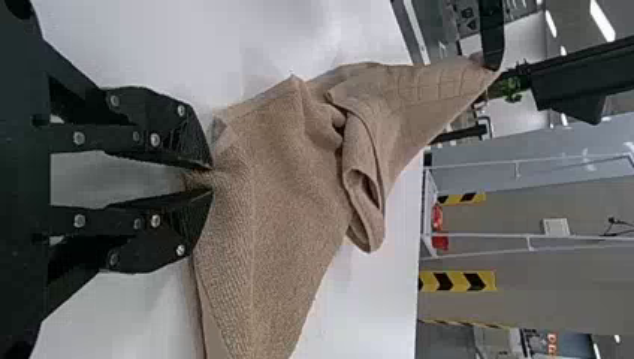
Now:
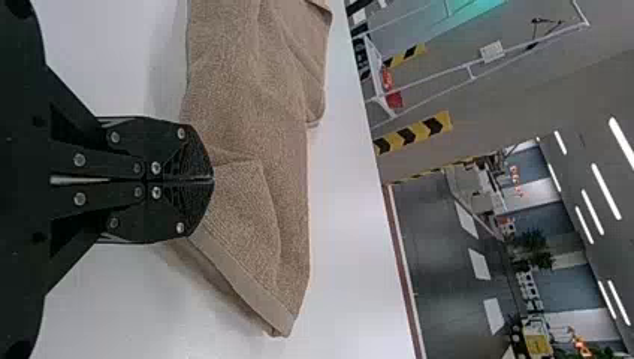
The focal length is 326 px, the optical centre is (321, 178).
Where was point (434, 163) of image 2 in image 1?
[465, 318]
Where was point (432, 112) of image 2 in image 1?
[478, 268]
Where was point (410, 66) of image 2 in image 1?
[465, 212]
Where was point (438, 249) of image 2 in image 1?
out of view
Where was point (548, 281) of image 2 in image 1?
out of view
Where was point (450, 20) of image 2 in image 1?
[518, 181]
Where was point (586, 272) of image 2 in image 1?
out of view
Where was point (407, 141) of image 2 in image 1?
[442, 287]
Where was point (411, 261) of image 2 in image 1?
out of view
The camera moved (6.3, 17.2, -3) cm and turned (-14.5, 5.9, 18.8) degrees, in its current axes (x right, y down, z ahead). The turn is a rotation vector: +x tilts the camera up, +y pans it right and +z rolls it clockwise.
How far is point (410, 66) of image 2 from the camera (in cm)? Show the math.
Same point in image 1: (465, 212)
Lens distortion: small
With the camera's turn undone = (465, 212) rotated by (14.5, -5.9, -18.8) degrees = (419, 88)
Parallax in y = 88 − 66 = 22 px
Pixels from centre = 88 − 178 = -90 px
Depth = (focal length × move down − pixels from centre × move ahead) / parallax = (326 × 17.2 − (-90) × (-3)) / 22 = (5607.2 − 270) / 22 = 5337.2 / 22 = 242.6 cm
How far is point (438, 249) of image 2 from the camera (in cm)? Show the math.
Same point in image 1: out of view, so can't triangulate
Estimated depth ≈ 420.4 cm
